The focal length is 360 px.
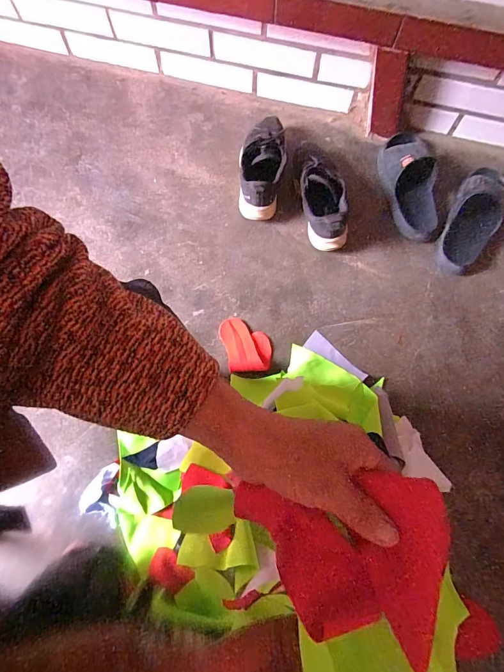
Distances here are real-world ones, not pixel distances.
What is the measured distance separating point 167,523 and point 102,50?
1095mm

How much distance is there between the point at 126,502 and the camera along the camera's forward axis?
658 mm

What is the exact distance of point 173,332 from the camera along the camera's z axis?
24.7 cm

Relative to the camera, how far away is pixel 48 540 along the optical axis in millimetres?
644

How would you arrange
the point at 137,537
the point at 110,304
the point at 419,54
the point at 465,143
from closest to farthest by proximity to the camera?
the point at 110,304
the point at 137,537
the point at 419,54
the point at 465,143

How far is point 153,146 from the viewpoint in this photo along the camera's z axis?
87.9 cm

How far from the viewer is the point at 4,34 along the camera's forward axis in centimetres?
91.9

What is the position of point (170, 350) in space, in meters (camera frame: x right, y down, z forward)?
(-0.054, 0.009, 0.239)

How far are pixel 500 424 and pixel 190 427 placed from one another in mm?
716

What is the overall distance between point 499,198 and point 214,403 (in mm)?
893

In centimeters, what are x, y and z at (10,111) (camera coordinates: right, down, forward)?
(-59.1, -55.0, 88.7)

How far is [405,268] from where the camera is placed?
2.620ft

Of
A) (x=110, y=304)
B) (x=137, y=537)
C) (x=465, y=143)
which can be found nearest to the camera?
(x=110, y=304)

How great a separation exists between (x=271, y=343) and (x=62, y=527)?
0.52 meters

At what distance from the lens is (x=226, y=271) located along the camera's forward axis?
0.80m

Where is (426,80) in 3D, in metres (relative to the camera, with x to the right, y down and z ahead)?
(0.379, -0.552, 0.785)

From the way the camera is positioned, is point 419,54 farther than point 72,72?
No

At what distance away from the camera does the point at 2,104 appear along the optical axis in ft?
2.94

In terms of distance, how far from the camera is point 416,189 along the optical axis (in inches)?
31.63

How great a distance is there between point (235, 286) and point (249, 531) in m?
0.47

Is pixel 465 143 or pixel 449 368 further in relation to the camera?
pixel 465 143

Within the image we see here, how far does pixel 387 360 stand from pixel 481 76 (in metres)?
0.62

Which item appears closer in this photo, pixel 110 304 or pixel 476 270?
pixel 110 304
